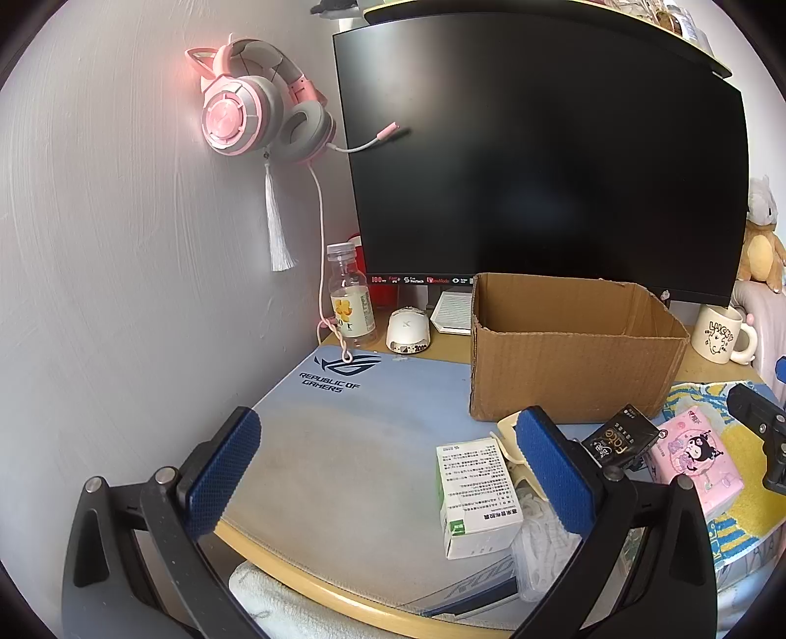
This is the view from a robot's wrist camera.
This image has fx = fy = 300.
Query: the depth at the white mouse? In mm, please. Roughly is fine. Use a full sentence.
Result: From the lens, the white mouse is about 421 millimetres away.
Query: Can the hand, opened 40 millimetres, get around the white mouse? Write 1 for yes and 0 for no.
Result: 0
